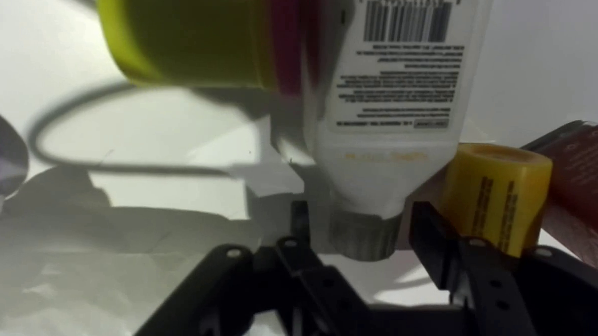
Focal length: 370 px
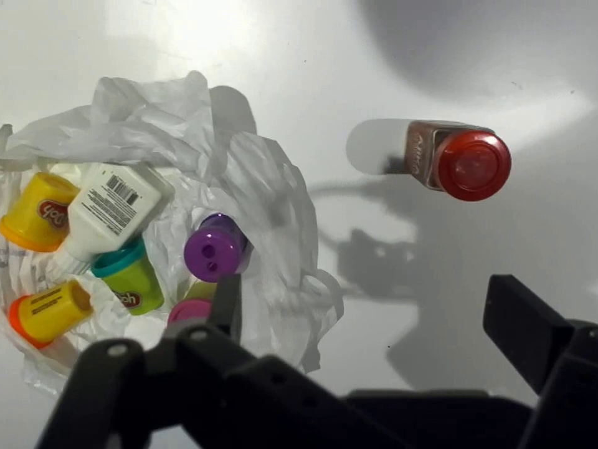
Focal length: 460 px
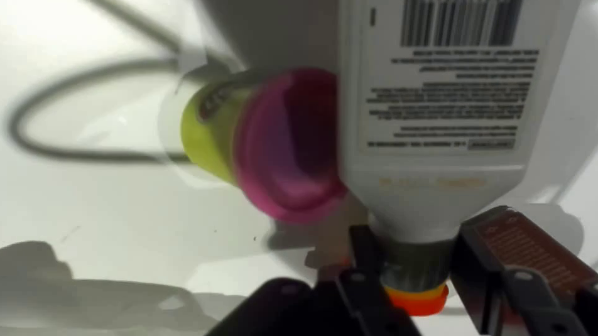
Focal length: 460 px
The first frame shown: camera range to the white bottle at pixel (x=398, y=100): 111 mm
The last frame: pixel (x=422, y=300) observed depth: 159 mm
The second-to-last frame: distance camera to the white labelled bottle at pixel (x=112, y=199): 370 mm
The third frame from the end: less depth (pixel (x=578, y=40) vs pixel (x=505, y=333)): Pixel (x=505, y=333)
